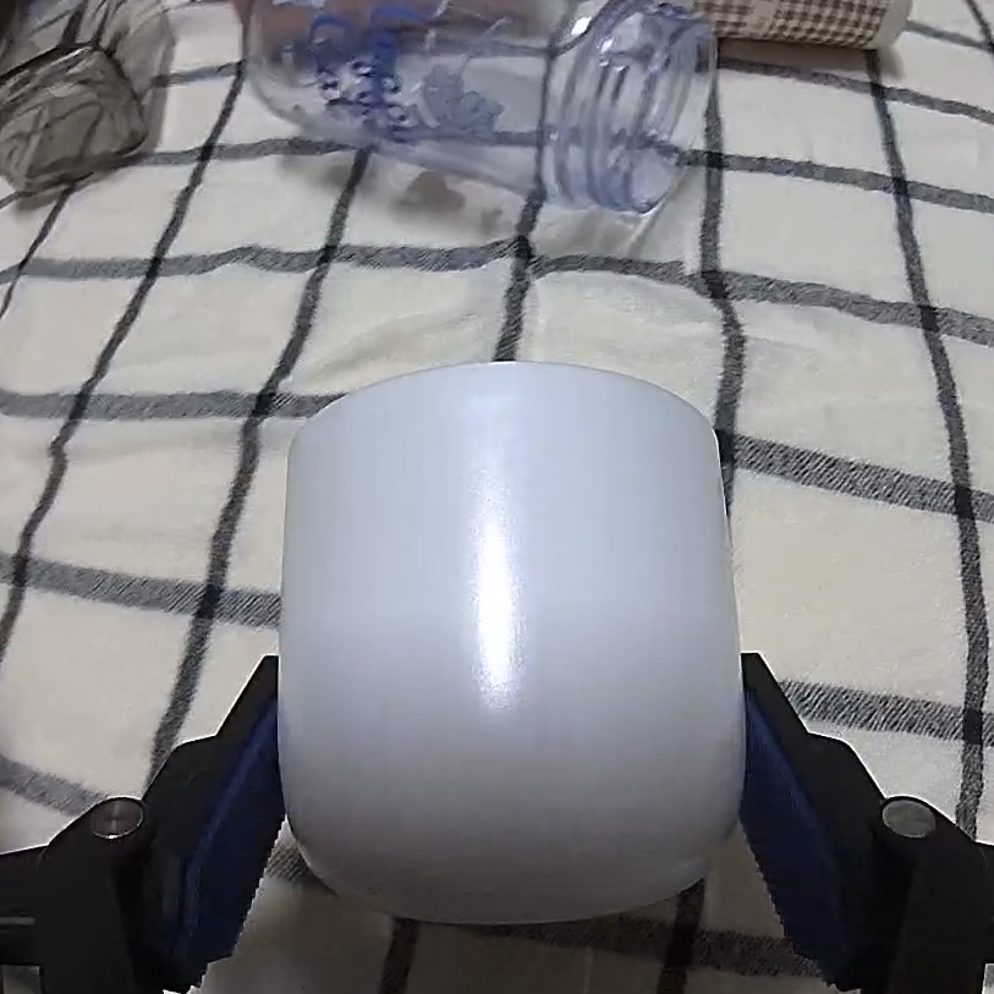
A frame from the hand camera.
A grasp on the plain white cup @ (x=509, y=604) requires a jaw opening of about 6.0 cm.
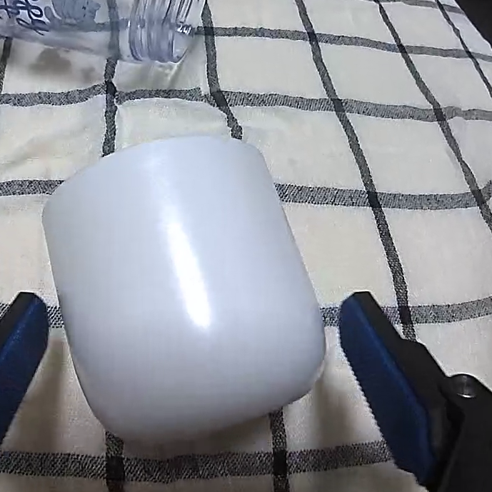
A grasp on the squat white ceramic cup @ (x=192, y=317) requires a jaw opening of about 6.1 cm.
